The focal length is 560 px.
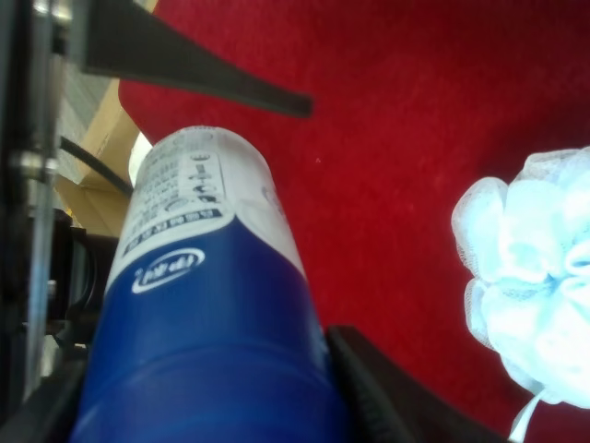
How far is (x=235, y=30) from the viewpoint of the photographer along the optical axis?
1.793 ft

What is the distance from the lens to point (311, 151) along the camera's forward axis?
0.489 meters

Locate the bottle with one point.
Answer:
[203,305]

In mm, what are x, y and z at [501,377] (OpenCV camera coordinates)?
(134, 96, 382)

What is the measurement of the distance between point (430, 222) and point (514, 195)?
12.8 cm

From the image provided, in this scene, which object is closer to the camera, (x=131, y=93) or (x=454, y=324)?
(x=454, y=324)

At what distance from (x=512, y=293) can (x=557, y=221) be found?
0.136 feet

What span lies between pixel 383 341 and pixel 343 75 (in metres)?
0.219

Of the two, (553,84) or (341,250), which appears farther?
(341,250)

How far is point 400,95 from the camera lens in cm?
43.6

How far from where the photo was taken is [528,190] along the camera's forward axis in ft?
0.939

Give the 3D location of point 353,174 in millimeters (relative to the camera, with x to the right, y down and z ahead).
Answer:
(43, -48, 461)

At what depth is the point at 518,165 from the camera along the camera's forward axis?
1.241 feet

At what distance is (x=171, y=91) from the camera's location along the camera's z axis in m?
0.602

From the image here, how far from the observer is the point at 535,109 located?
374 mm

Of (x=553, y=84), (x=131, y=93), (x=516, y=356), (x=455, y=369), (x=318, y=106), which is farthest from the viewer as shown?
(x=131, y=93)

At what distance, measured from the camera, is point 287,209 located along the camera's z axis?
1.648 ft

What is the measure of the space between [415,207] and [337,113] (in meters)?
0.108
